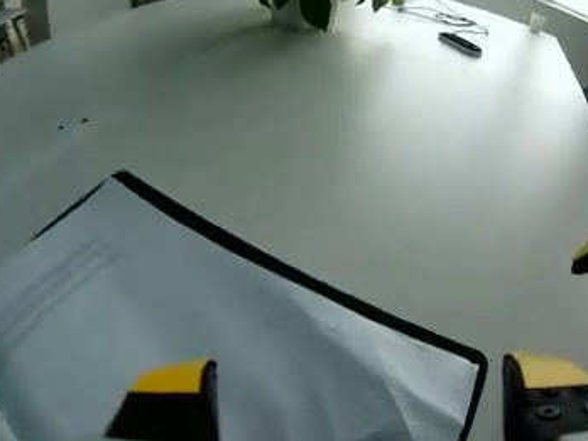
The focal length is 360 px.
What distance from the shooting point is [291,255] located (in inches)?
9.21

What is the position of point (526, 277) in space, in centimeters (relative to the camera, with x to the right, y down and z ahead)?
(16.7, 4.5, 21.8)

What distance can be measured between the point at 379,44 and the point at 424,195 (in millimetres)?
435

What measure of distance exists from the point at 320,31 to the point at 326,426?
26.26 inches

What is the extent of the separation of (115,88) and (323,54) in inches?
12.64

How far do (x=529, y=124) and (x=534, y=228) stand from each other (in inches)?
9.23

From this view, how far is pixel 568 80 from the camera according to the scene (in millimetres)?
613

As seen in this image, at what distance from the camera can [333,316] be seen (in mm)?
188

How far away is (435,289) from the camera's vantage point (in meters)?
0.215

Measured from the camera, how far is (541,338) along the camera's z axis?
0.181 m

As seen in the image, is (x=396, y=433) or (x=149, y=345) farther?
(x=149, y=345)

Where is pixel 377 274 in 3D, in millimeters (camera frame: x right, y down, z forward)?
(53, 35, 224)

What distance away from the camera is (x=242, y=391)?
0.524 ft

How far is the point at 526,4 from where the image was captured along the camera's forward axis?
55.42 inches

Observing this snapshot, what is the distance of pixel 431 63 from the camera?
1.751 feet

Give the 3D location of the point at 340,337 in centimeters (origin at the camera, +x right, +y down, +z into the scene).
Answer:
(2.3, 6.1, 17.8)

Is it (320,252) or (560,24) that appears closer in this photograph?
(320,252)

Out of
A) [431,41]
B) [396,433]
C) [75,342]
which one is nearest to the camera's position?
[396,433]

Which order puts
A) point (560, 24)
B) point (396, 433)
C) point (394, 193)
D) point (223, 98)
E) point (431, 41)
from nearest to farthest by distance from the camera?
point (396, 433), point (394, 193), point (223, 98), point (431, 41), point (560, 24)

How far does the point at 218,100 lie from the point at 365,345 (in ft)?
1.052

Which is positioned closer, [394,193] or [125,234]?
[125,234]

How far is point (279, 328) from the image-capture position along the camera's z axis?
185mm
